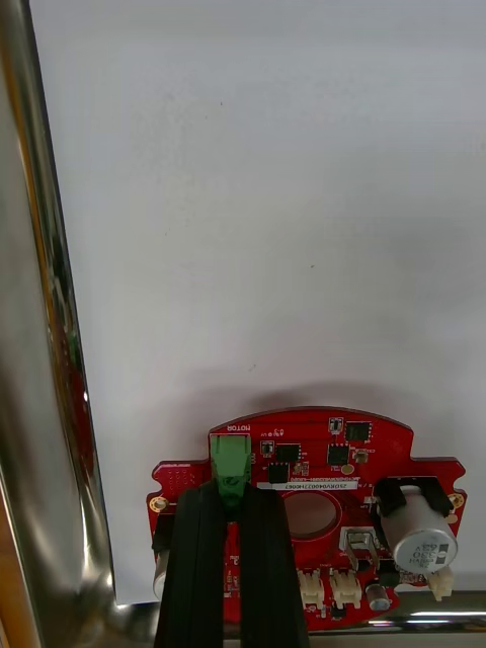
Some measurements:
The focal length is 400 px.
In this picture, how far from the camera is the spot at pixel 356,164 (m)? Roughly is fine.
0.10
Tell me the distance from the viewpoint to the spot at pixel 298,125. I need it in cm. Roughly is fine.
10
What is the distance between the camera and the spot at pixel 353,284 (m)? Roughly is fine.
0.11
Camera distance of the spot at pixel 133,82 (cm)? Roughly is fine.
10
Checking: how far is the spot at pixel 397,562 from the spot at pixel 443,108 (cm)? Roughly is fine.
12
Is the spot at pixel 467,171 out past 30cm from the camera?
no
